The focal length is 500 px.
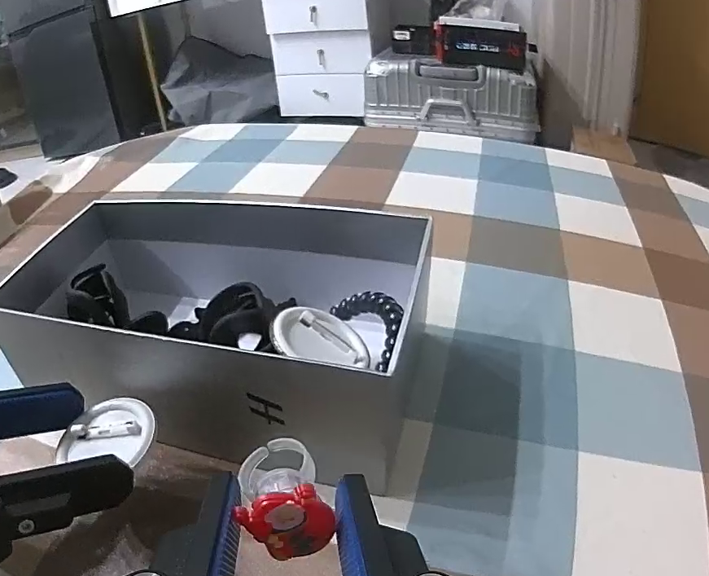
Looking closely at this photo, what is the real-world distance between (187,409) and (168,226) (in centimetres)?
11.1

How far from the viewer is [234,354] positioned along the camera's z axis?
14.7cm

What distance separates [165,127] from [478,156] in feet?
5.573

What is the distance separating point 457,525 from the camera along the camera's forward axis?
0.161 metres

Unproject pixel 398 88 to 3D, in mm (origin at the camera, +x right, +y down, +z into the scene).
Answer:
(128, -537, 1275)

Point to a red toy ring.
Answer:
(284,513)

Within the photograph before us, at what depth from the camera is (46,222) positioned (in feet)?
1.243

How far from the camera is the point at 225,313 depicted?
0.196 metres

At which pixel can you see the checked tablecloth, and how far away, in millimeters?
(639,411), 199 millimeters

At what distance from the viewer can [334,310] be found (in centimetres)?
21.4

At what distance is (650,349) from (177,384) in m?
0.230

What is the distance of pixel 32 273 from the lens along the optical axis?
0.203 metres

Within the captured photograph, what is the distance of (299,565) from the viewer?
149 millimetres

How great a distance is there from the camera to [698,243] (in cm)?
32.3

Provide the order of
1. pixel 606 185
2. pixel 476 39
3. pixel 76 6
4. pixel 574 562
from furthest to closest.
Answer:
pixel 76 6 → pixel 476 39 → pixel 606 185 → pixel 574 562

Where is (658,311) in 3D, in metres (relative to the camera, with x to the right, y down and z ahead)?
(0.180, 0.007, 0.257)

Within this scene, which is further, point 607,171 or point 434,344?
point 607,171

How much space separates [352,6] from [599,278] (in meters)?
1.393

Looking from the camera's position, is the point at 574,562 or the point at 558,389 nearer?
the point at 574,562
